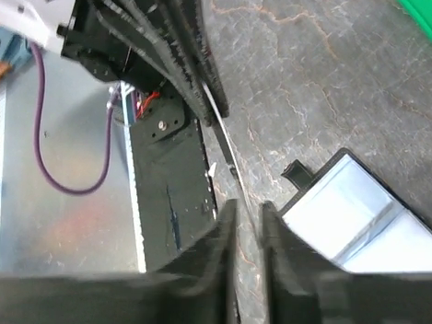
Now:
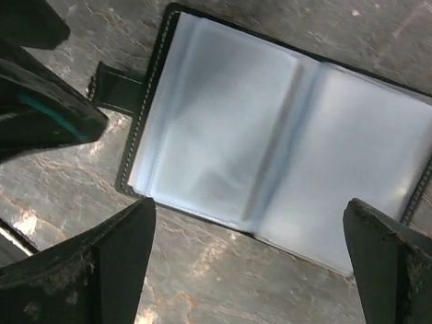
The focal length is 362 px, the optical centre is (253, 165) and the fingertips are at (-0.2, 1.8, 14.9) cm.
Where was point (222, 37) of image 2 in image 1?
[357, 173]
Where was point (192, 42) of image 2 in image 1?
[343, 170]
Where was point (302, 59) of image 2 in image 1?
[394, 201]
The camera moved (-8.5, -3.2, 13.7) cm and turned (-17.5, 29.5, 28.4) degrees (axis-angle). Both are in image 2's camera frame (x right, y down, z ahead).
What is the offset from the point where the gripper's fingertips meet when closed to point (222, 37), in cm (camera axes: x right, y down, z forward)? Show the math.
Match in image 1: (357, 173)
Lens distortion: small
Without the rotation = (357, 173) rotated by (17.5, -29.5, -28.4) degrees = (135, 56)
Shift in x = 135 - 222 = -87 px
Pixels from centre = 135 - 253 = -118 px
Depth = (focal length * move right - pixels from centre * move ahead) / shift = (362 * (-8.5) - (-118) * 13.7) / (-87) = (-3077 - (-1616.6)) / (-87) = -1460.4 / (-87) = 16.8 cm
Right of the camera = (x - centre x) * depth / focal length = (222 - 253) * 16.8 / 362 = -1.4 cm
Down from the camera = (y - centre y) * depth / focal length = (37 - 165) * 16.8 / 362 = -5.9 cm
Offset = (right, down, depth) - fingertips = (-1.4, -5.9, 16.8) - (-0.2, 1.8, 14.9) = (-1.2, -7.7, 1.9) cm
Would the fingertips close on that exact spot? no
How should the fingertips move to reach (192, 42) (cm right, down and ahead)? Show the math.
Match in image 1: (343, 170)
Lens distortion: small
Without the rotation = (343, 170) rotated by (17.5, -29.5, -28.4) degrees = (120, 59)
Shift in x = 120 - 192 = -72 px
Pixels from centre = 120 - 253 = -133 px
Depth = (focal length * move right - pixels from centre * move ahead) / shift = (362 * (-8.5) - (-133) * 13.7) / (-72) = (-3077 - (-1822.1)) / (-72) = -1254.9 / (-72) = 17.4 cm
Right of the camera = (x - centre x) * depth / focal length = (192 - 253) * 17.4 / 362 = -2.9 cm
Down from the camera = (y - centre y) * depth / focal length = (42 - 165) * 17.4 / 362 = -5.9 cm
Offset = (right, down, depth) - fingertips = (-2.9, -5.9, 17.4) - (-0.2, 1.8, 14.9) = (-2.7, -7.7, 2.5) cm
Would the fingertips close on that exact spot? no
